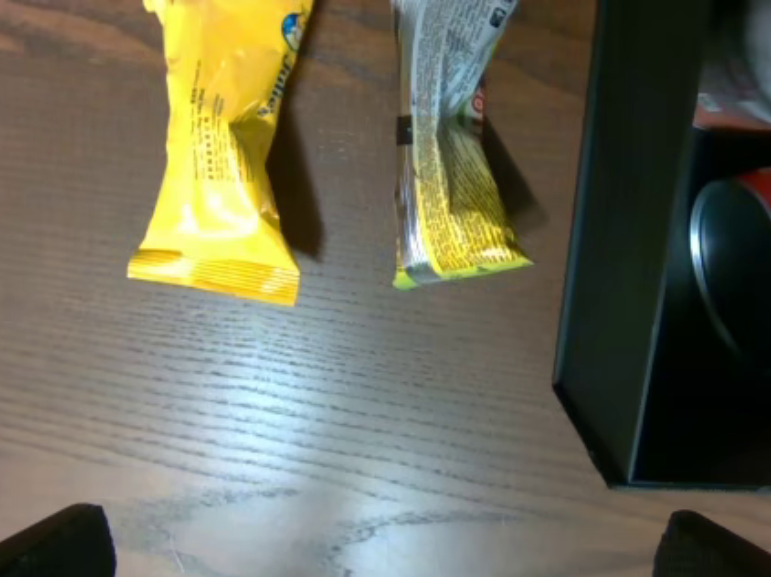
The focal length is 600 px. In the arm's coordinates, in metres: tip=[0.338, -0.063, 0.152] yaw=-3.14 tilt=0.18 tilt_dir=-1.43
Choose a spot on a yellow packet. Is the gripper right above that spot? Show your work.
Yellow packet: at (214, 247)
Spot straight below the gripper: (387, 305)
Offset right in the image ≈ -0.063 m
Offset up in the image ≈ 0.028 m
Image right, in the arm's axes = (cos(yaw), sin(yaw)) = (cos(-3.14), sin(-3.14)) = (-1.000, -0.002)
Image up, in the arm's axes = (-sin(yaw), cos(yaw)) = (0.002, -1.000)
Move = offset right · image right + offset up · image up = -0.063 · (-1.000, -0.002) + 0.028 · (0.002, -1.000) = (0.063, -0.028) m
New position = tip + move = (0.338, -0.063) + (0.063, -0.028) = (0.401, -0.091) m
Distance to move = √(0.063² + (-0.028)²) = 0.069 m
Lined up (within 0.02 m)? 0.069 ≥ 0.02, so no
